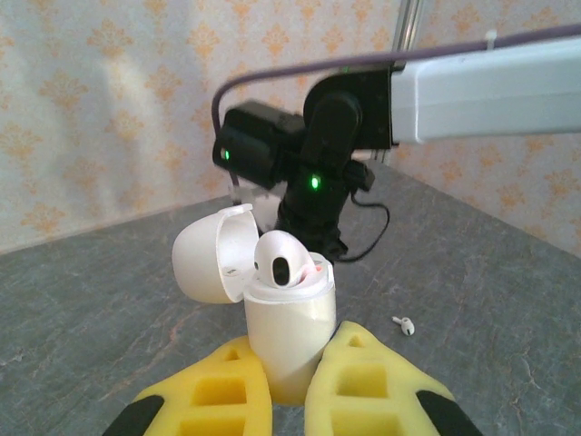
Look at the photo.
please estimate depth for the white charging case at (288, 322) Approx. 0.072 m.
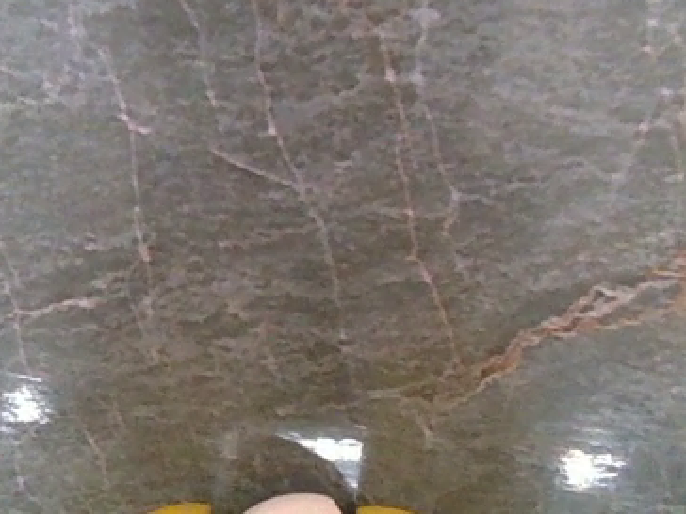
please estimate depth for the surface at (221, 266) Approx. 0.079 m.
